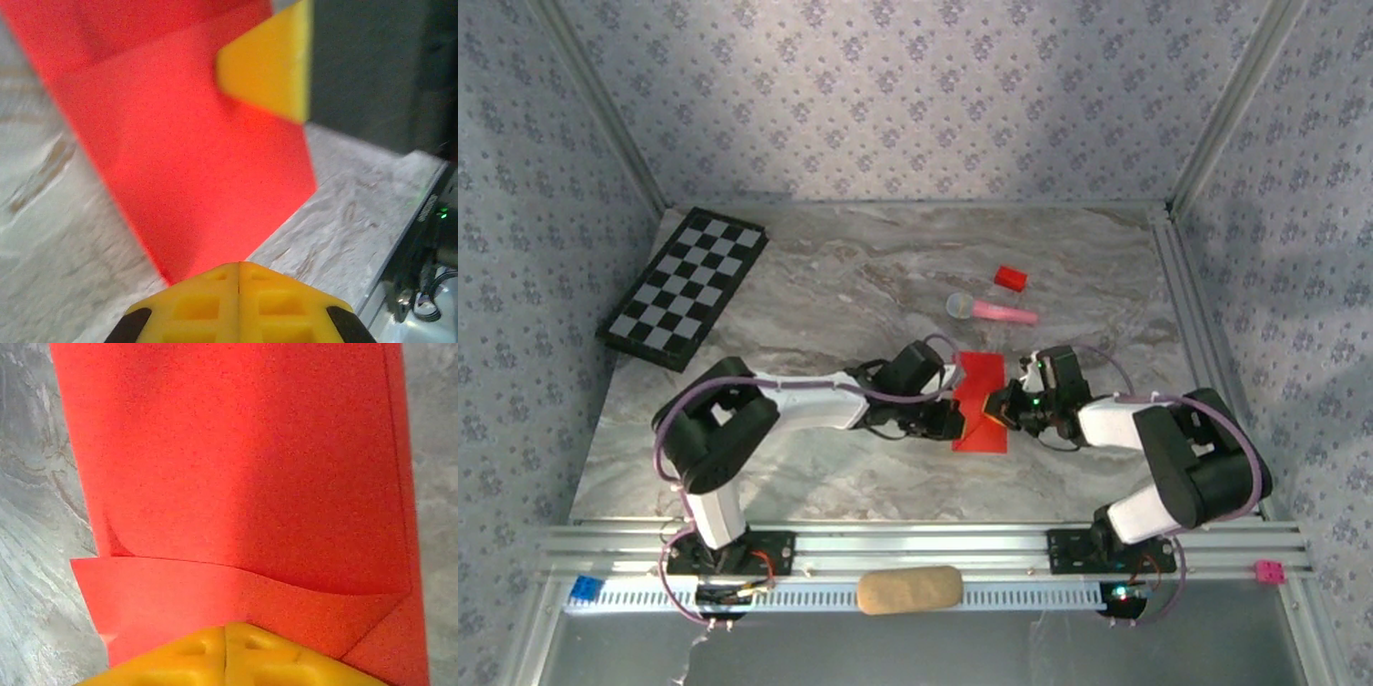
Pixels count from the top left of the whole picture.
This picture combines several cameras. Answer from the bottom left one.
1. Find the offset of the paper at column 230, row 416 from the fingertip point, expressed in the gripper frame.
Approximately 0.001 meters right, 0.049 meters up and 0.009 meters forward.
